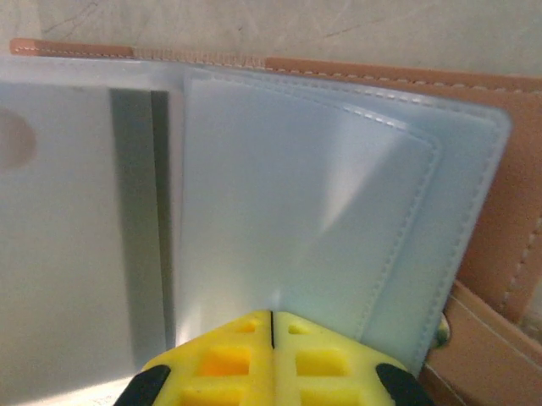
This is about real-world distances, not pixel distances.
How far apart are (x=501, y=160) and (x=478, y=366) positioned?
4.0cm

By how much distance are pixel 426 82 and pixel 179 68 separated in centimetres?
5.8

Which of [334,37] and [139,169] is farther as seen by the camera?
[139,169]

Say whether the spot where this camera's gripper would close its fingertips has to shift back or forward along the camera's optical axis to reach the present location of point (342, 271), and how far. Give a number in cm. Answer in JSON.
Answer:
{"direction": "back", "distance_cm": 1.7}

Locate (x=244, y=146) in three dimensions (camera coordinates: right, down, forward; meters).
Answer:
(-0.005, -0.014, 0.080)

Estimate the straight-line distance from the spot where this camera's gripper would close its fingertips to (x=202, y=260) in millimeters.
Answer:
28

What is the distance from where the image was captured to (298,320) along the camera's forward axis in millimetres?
84

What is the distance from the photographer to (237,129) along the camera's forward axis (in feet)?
0.26

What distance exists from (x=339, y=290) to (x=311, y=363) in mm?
17

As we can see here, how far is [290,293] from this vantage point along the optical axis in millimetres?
85

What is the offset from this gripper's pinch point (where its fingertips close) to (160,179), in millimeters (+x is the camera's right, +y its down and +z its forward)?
(-33, -42, 5)

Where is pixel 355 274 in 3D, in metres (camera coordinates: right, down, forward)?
(0.020, 0.016, 0.074)

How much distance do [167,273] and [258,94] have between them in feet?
0.21

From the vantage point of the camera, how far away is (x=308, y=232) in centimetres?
7.8

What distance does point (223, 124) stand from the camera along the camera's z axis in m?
0.08

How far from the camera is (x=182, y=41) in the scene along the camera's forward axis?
0.09 meters

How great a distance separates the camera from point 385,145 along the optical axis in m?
0.06

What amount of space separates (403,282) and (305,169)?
0.104 feet

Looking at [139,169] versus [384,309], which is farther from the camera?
[139,169]

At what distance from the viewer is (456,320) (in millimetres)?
67

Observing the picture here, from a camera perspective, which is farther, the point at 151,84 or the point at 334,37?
the point at 151,84

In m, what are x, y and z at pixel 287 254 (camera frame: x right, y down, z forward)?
(0.005, 0.012, 0.083)

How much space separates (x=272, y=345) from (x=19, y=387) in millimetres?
80

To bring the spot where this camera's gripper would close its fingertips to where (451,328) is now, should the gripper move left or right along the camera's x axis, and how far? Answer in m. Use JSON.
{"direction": "right", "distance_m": 0.036}

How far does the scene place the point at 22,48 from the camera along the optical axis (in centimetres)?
12.3
